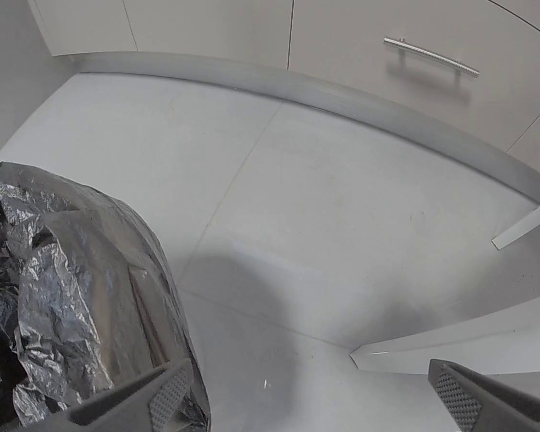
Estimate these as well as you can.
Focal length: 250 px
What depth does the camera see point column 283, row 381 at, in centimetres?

28.5 centimetres

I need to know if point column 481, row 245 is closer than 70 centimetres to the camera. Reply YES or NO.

YES

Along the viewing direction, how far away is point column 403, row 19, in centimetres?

28.7 centimetres

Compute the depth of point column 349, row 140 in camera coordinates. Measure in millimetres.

505 millimetres

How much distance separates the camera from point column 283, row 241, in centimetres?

38.8 centimetres

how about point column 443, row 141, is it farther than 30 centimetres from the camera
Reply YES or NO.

YES

